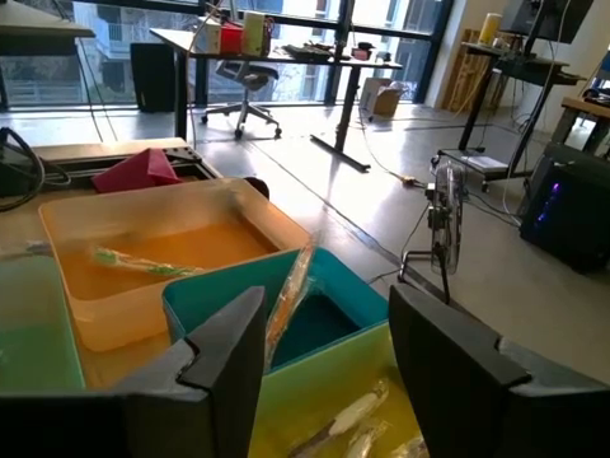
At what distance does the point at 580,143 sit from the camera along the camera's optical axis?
9.932 feet

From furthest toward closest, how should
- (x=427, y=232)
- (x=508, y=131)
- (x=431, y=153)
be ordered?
(x=508, y=131)
(x=431, y=153)
(x=427, y=232)

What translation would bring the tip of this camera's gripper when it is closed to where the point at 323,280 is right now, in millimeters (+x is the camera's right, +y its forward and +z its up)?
(12, 344, -38)

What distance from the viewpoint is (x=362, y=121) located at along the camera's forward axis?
436.0 centimetres

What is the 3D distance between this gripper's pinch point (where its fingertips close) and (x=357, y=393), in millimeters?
289

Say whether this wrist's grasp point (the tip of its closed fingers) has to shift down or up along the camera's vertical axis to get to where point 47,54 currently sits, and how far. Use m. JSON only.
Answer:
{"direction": "up", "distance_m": 0.436}

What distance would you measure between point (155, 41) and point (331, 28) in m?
1.64

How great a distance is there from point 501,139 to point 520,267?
2.30 meters

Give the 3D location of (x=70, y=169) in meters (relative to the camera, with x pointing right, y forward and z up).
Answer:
(-0.366, 0.631, 0.092)

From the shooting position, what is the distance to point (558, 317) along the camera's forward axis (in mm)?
1985

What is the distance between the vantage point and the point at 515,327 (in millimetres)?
1873

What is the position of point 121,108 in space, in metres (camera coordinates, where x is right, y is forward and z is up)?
(-1.598, 3.527, 1.045)

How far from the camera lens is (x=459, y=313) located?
3.38 inches

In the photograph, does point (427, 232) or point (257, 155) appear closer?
point (427, 232)

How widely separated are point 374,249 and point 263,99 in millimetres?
2584

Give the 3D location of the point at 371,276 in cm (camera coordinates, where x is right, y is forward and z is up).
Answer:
(32.5, 202.5, -23.2)

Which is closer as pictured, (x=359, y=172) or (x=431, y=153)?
(x=359, y=172)

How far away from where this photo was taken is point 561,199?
252.3 centimetres

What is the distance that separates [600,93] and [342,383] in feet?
10.24

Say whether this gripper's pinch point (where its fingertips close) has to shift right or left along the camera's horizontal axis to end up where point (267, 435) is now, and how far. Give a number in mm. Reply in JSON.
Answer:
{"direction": "left", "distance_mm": 37}

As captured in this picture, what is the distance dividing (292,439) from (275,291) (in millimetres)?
155

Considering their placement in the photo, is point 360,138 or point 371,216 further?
point 360,138

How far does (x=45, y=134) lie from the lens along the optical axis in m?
2.78

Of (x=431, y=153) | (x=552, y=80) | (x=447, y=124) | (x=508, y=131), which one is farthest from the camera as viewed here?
(x=447, y=124)

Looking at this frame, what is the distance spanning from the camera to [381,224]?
98.61 inches

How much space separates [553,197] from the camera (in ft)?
8.40

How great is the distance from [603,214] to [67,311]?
275.2 centimetres
